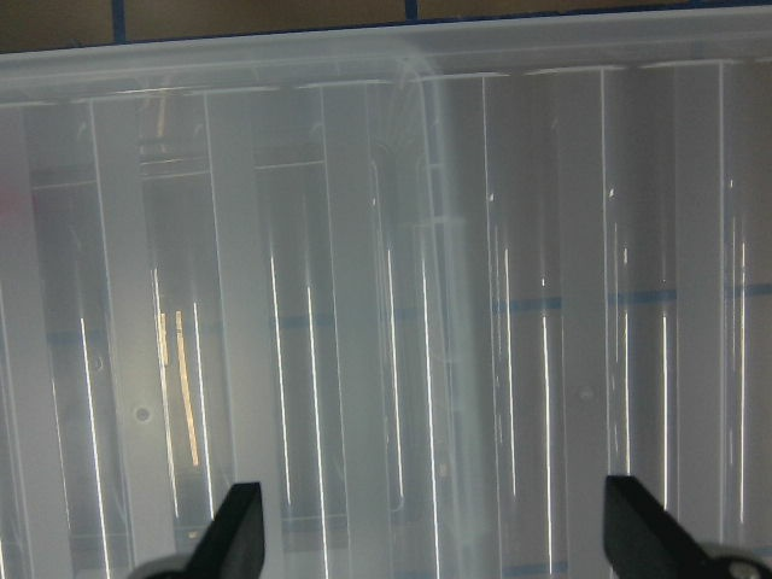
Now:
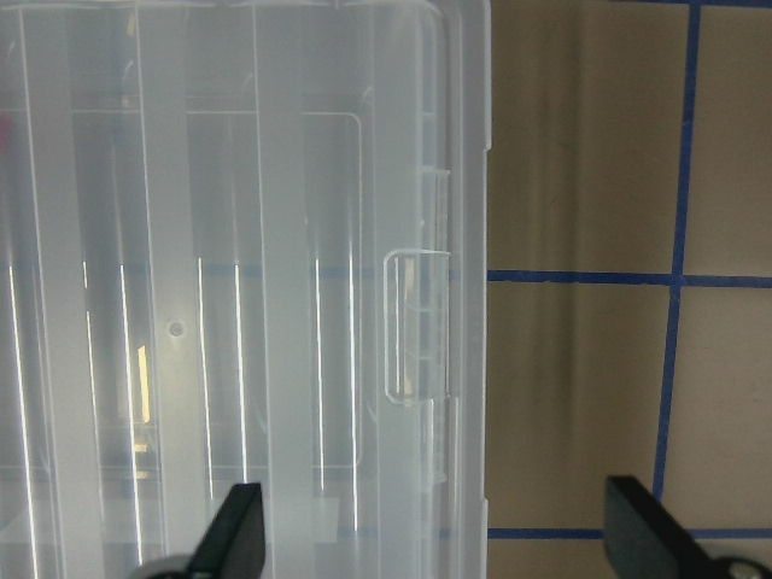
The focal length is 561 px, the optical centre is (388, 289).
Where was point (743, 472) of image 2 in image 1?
out of view
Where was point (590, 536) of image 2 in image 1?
hidden
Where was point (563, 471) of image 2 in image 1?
hidden
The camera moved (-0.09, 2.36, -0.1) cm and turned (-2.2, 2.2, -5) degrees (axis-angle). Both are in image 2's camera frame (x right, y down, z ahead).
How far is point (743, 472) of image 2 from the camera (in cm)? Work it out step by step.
Same point in image 1: out of view, so can't triangulate
Depth ≈ 51.7 cm
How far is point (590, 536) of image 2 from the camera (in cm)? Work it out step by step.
Same point in image 1: hidden, so can't triangulate
Depth ≈ 52.1 cm
